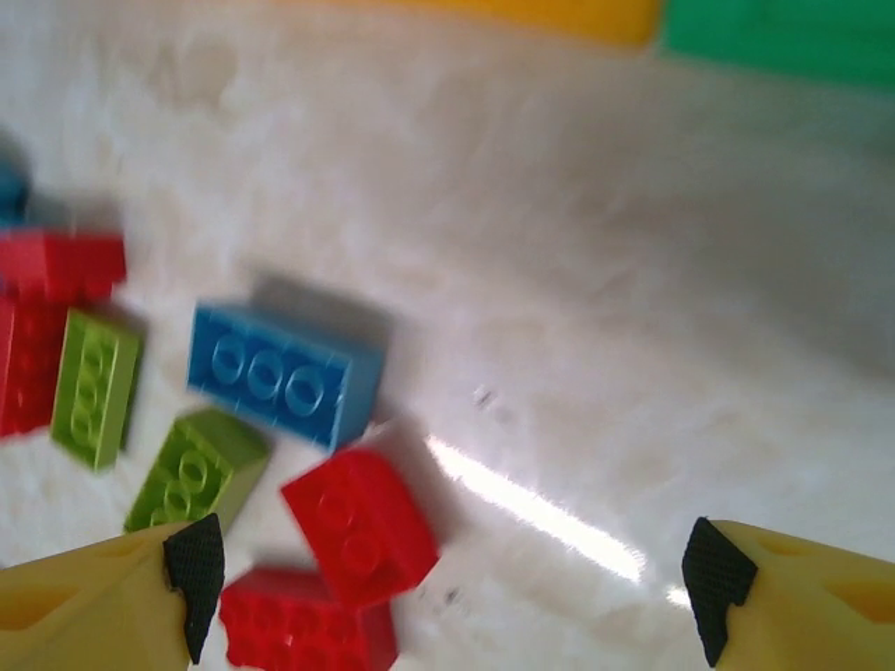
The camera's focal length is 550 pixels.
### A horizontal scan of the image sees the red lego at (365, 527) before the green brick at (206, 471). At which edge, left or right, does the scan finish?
left

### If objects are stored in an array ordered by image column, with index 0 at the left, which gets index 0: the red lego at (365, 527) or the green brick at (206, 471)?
the green brick

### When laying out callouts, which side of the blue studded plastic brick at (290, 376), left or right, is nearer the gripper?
right

